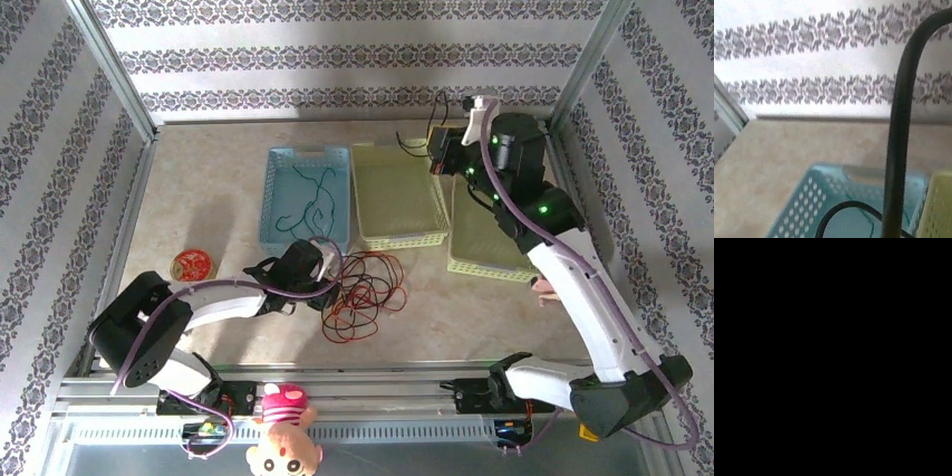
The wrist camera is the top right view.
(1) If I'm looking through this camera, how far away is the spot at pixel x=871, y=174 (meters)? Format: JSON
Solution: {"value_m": 0.543}
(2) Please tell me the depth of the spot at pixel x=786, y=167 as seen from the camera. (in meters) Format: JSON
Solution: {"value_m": 0.766}
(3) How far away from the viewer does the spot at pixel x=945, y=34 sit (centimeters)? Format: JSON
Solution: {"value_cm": 54.5}
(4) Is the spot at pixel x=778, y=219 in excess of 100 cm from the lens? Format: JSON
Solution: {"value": false}
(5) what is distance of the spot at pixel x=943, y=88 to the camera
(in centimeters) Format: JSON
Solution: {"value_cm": 62.5}
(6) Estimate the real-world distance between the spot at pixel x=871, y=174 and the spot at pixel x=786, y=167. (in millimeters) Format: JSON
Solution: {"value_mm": 268}
